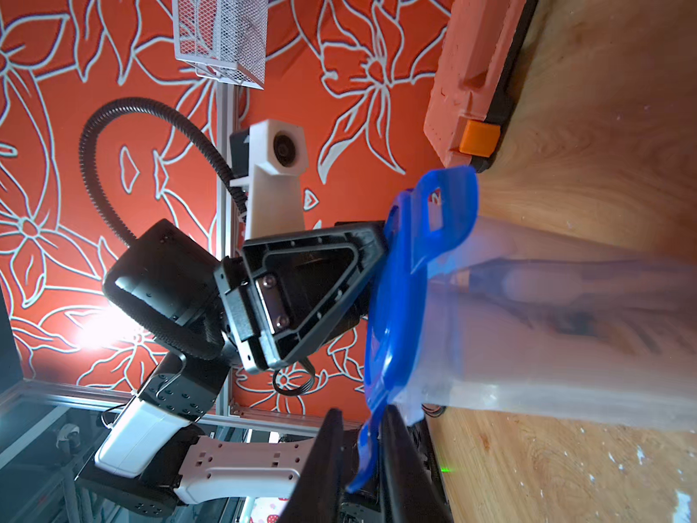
Where along the depth axis is the surface at (647, 166), counting from the camera? (Unit: centimetres) Format: JSON
=> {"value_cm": 15.7}
Where along the depth axis is the surface at (201, 389), counting from the camera? (Unit: centimetres) Format: JSON
=> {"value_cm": 27.3}
Where along the depth axis is the surface at (198, 27), counting from the camera? (Unit: centimetres) Format: JSON
=> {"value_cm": 41.1}
Where along the depth axis is the surface at (286, 263), counting from the camera? (Unit: centimetres) Format: JSON
=> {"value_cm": 14.8}
Where along the depth axis is the surface at (653, 153), counting from the camera? (Unit: centimetres) Format: JSON
=> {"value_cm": 15.4}
Where along the depth axis is the surface at (634, 149), counting from the camera? (Unit: centimetres) Format: JSON
=> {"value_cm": 16.6}
Need depth of the surface at (55, 96) from the camera. (Unit: centimetres) Format: JSON
=> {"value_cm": 56.1}
